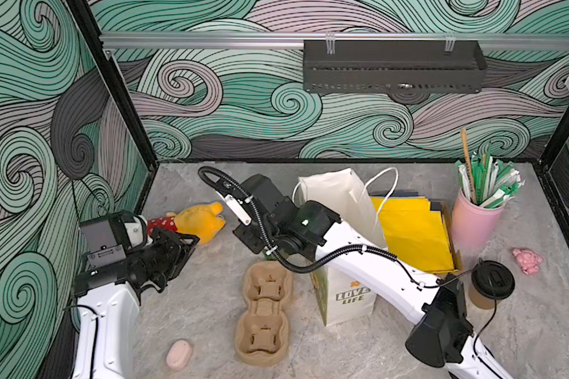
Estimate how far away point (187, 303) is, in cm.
94.5
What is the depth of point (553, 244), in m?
1.047
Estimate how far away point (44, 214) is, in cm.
82.4
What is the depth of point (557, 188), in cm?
123.5
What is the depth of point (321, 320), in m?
0.914
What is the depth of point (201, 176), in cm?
67.3
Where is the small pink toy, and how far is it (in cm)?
(529, 261), 97.4 cm
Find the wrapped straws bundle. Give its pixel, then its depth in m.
(488, 182), 0.963 m
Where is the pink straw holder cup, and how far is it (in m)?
(474, 226), 1.016 m
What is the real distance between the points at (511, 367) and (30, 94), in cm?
108.4
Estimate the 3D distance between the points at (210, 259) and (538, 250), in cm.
82.0
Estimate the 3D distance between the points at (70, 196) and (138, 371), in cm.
39.9
